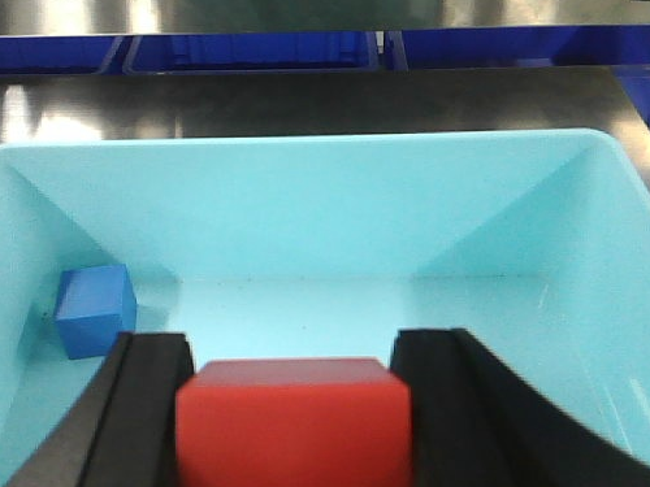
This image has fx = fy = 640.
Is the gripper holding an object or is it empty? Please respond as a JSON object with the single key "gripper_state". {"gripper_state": "holding an object"}
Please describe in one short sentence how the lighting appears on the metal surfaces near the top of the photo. The metal surfaces show bright, glaring reflections of light.
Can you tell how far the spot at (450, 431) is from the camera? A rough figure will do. Roughly 0.08 metres from the viewpoint.
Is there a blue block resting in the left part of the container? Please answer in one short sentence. Yes, a blue block is resting in the left part of the container.
